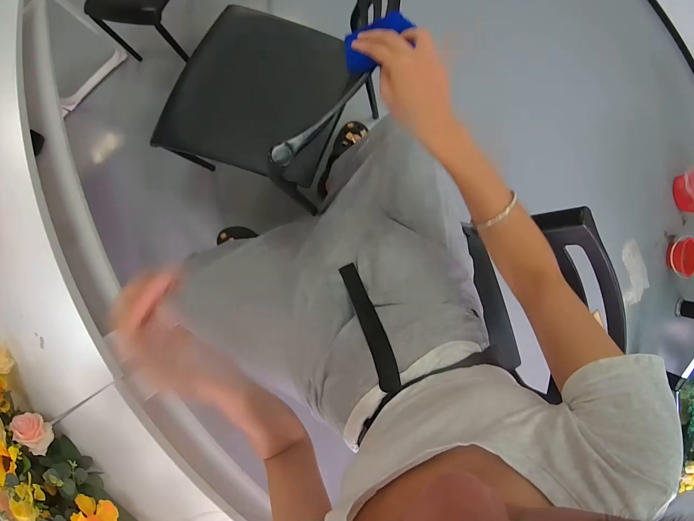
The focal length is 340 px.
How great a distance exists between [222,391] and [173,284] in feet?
0.338

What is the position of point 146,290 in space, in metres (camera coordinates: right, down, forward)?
(-0.120, 0.020, 0.175)

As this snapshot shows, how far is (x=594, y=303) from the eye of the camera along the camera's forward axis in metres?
0.399

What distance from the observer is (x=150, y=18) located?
1.998 ft

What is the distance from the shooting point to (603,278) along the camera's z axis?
1.206ft

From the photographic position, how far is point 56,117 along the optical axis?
481 millimetres

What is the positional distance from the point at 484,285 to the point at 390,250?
0.233 meters

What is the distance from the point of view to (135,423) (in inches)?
14.74

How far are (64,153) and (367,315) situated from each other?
69.8 centimetres

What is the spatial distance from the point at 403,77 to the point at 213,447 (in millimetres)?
661

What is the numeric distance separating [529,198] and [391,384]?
144.4cm

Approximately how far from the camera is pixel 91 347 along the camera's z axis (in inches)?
14.43

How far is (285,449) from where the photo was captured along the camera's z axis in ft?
1.229

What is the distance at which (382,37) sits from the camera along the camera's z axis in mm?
307

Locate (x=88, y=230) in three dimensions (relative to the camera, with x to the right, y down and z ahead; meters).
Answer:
(-0.490, -0.048, 0.497)

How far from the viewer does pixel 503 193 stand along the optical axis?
325mm

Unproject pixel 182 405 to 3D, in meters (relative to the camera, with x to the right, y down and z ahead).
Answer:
(-0.291, 0.262, 0.507)
